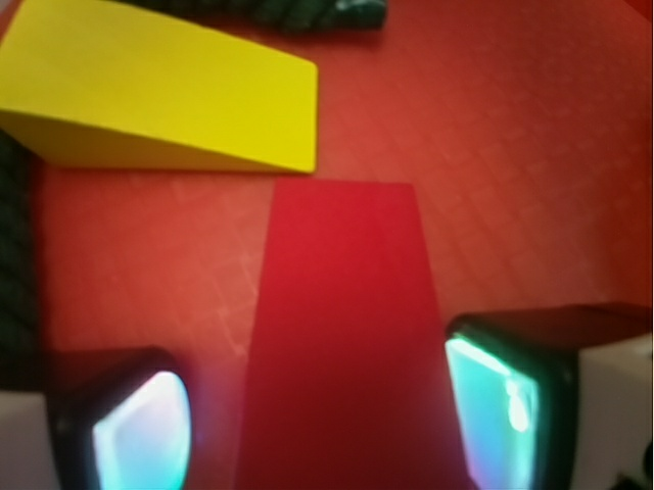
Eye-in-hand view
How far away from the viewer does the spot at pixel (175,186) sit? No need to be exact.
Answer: around 10 centimeters
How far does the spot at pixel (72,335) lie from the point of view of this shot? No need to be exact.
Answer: around 8 centimeters
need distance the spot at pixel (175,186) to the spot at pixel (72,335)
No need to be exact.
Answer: around 5 centimeters
